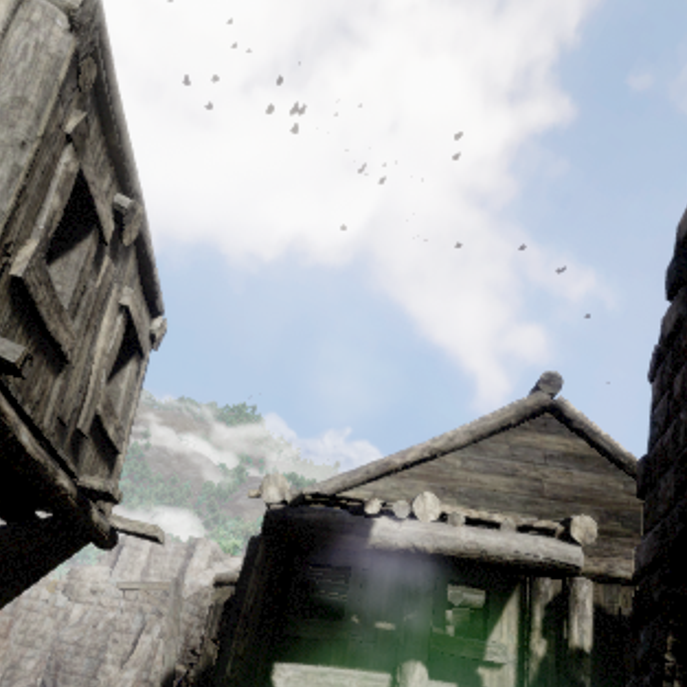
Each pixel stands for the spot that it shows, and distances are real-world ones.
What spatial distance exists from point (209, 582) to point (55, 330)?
97.8 ft

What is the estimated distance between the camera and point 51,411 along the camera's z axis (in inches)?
233

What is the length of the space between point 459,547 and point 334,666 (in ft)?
10.1

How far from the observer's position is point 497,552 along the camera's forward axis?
9.43 metres

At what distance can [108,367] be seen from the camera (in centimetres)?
750

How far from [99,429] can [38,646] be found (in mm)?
27008

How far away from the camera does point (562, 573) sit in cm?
940

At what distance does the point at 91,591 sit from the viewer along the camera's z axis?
31.5 m

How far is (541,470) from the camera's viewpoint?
12441 mm

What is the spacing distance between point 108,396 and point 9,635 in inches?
713

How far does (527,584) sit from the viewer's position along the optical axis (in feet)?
36.8

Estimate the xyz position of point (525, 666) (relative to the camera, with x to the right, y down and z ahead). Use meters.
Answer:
(2.95, 5.26, 10.48)

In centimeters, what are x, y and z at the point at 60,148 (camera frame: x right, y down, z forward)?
(-205, -133, 553)

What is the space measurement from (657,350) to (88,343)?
17.8ft

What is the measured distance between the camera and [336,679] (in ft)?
34.0

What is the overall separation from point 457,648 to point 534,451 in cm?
389

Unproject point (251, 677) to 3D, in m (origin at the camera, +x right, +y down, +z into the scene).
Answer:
(-1.42, 5.21, 10.14)

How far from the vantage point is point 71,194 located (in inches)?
243
